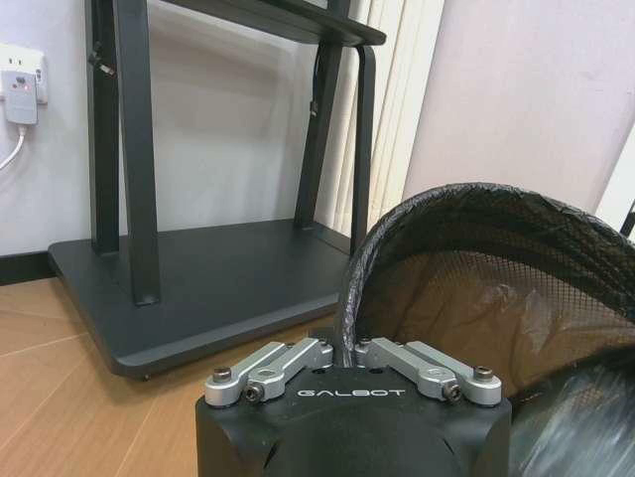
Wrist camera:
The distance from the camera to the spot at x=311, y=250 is 980 mm.
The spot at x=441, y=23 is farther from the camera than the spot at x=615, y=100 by 261 mm.
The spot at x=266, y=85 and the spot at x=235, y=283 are 562 mm apart.
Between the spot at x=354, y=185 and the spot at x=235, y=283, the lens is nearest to the spot at x=235, y=283.
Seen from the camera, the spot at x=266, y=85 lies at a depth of 1023 mm.
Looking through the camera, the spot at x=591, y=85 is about 998 mm away.
